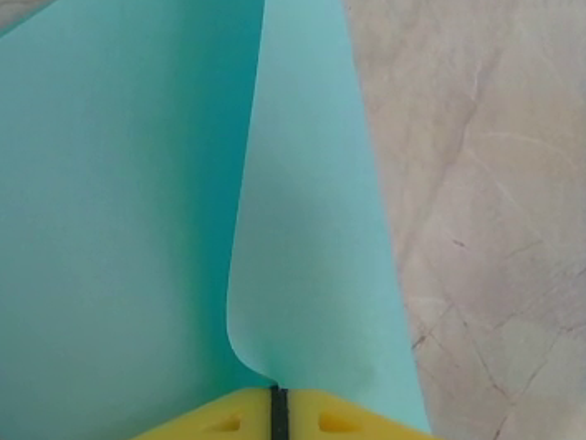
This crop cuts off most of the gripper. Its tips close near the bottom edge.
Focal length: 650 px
the creased turquoise sheet near 116,209 distance from fingertips = 4.0 centimetres
